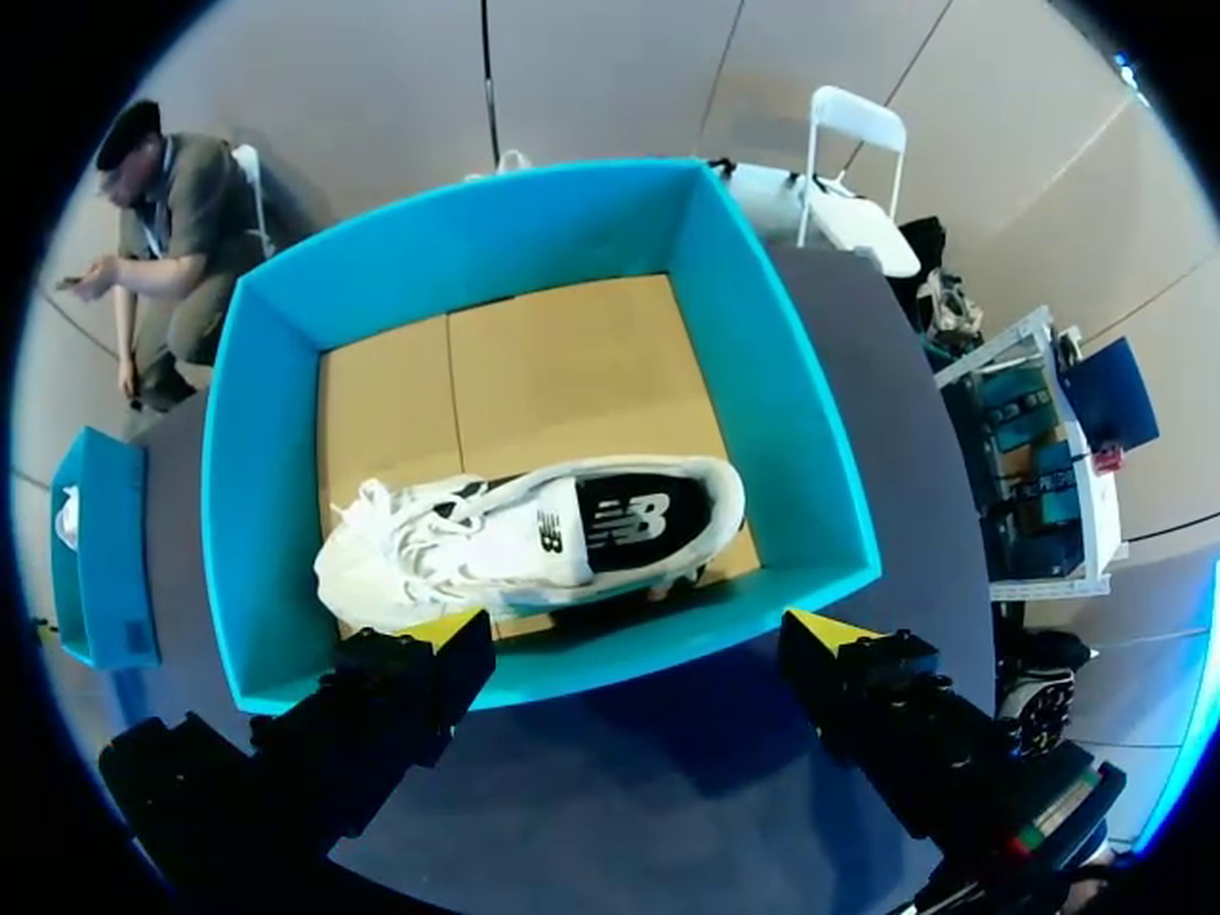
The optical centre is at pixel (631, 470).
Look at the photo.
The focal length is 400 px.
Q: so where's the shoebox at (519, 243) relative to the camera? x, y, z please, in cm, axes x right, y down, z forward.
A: (-9.1, -17.6, 26.7)
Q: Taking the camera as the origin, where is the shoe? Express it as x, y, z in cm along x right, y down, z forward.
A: (-2.6, 3.9, 25.5)
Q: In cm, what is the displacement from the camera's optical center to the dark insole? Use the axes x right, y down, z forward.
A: (0.0, 3.0, 25.8)
